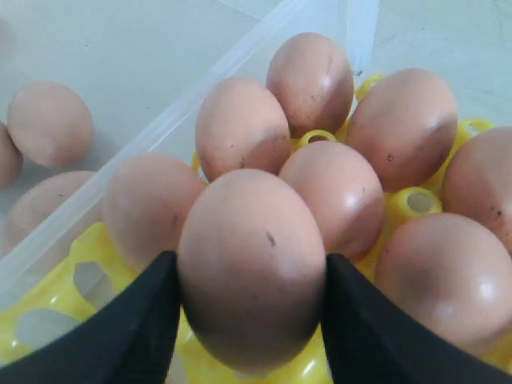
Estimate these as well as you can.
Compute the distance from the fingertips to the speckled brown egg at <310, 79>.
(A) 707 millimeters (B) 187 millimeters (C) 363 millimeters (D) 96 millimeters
D
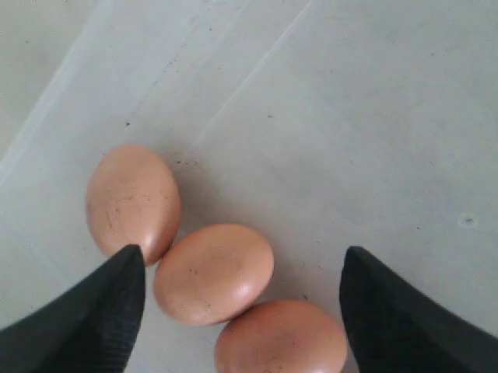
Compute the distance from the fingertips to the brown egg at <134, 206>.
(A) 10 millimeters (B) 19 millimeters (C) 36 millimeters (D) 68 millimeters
D
